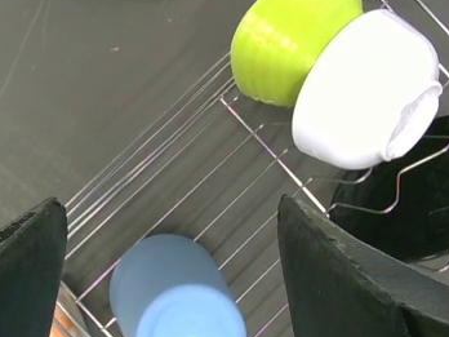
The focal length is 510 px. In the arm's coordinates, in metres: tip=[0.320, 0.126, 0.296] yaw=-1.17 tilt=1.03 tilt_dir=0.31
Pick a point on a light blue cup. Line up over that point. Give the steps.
Light blue cup: at (178, 316)
Going straight down, the gripper lands at: (127, 213)
Error right in the picture ≈ 0.021 m
Error up in the picture ≈ -0.055 m
Picture right, in the arm's axes = (cos(yaw), sin(yaw)) = (cos(-1.17), sin(-1.17)) = (0.390, -0.921)
Picture up, in the arm's axes = (-sin(yaw), cos(yaw)) = (0.921, 0.390)
Move = error right * picture right + error up * picture up = 0.021 * (0.390, -0.921) + (-0.055) * (0.921, 0.390) = (-0.042, -0.041) m
New position = tip + move = (0.320, 0.126) + (-0.042, -0.041) = (0.278, 0.085) m
Length of the move = sqrt((-0.042)^2 + (-0.041)^2) = 0.059 m
Lined up already (within 0.02 m)? 0.059 >= 0.02, so no
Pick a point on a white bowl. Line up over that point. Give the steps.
White bowl: at (367, 89)
Going straight down, the gripper lands at: (127, 213)
Error right in the picture ≈ 0.134 m
Error up in the picture ≈ 0.073 m
Picture right, in the arm's axes = (cos(yaw), sin(yaw)) = (cos(-1.17), sin(-1.17)) = (0.390, -0.921)
Picture up, in the arm's axes = (-sin(yaw), cos(yaw)) = (0.921, 0.390)
Move = error right * picture right + error up * picture up = 0.134 * (0.390, -0.921) + 0.073 * (0.921, 0.390) = (0.119, -0.095) m
New position = tip + move = (0.320, 0.126) + (0.119, -0.095) = (0.439, 0.031) m
Length of the move = sqrt(0.119^2 + (-0.095)^2) = 0.152 m
Lined up already (within 0.02 m)? 0.152 >= 0.02, so no
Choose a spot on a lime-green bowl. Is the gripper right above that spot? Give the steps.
Lime-green bowl: at (289, 31)
Going straight down, the gripper lands at: (127, 213)
Error right in the picture ≈ 0.090 m
Error up in the picture ≈ 0.109 m
Picture right, in the arm's axes = (cos(yaw), sin(yaw)) = (cos(-1.17), sin(-1.17)) = (0.390, -0.921)
Picture up, in the arm's axes = (-sin(yaw), cos(yaw)) = (0.921, 0.390)
Move = error right * picture right + error up * picture up = 0.090 * (0.390, -0.921) + 0.109 * (0.921, 0.390) = (0.135, -0.040) m
New position = tip + move = (0.320, 0.126) + (0.135, -0.040) = (0.455, 0.086) m
Length of the move = sqrt(0.135^2 + (-0.040)^2) = 0.141 m
Lined up (within 0.02 m)? 0.141 >= 0.02, so no
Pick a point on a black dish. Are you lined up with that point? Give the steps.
Black dish: at (444, 167)
Going straight down, the gripper lands at: (127, 213)
Error right in the picture ≈ 0.237 m
Error up in the picture ≈ 0.036 m
Picture right, in the arm's axes = (cos(yaw), sin(yaw)) = (cos(-1.17), sin(-1.17)) = (0.390, -0.921)
Picture up, in the arm's axes = (-sin(yaw), cos(yaw)) = (0.921, 0.390)
Move = error right * picture right + error up * picture up = 0.237 * (0.390, -0.921) + 0.036 * (0.921, 0.390) = (0.126, -0.204) m
New position = tip + move = (0.320, 0.126) + (0.126, -0.204) = (0.446, -0.078) m
Length of the move = sqrt(0.126^2 + (-0.204)^2) = 0.240 m
Lined up (within 0.02 m)? 0.240 >= 0.02, so no
